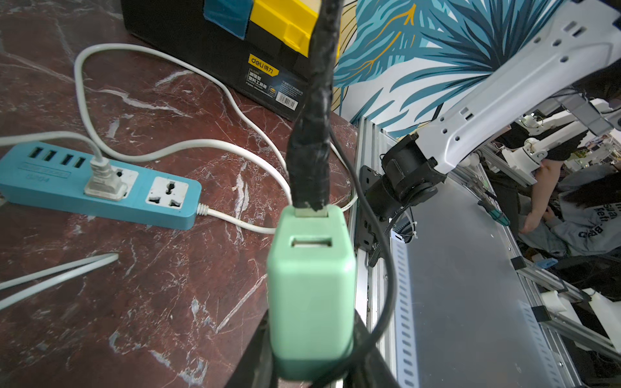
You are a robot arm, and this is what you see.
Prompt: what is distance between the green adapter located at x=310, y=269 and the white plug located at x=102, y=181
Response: 23.8 centimeters

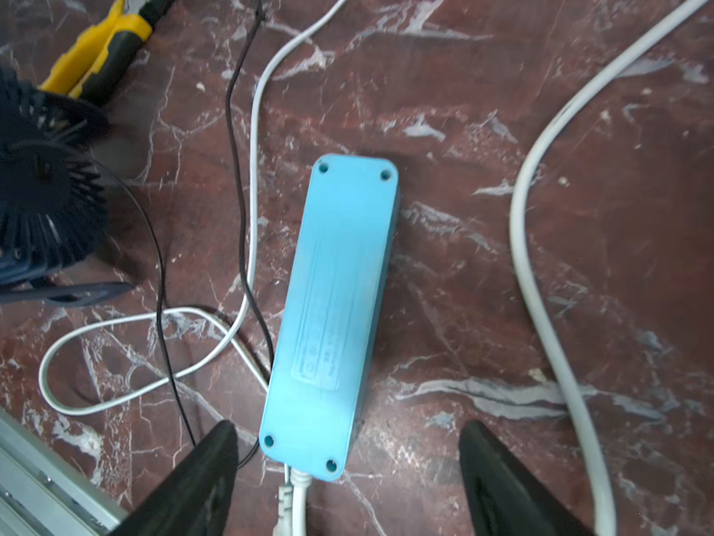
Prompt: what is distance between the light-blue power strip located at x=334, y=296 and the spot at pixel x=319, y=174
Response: 6.6 centimeters

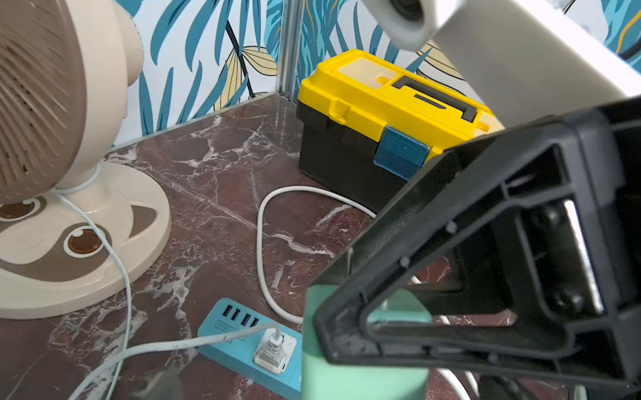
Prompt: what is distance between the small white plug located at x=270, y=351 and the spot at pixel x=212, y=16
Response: 55.3 centimeters

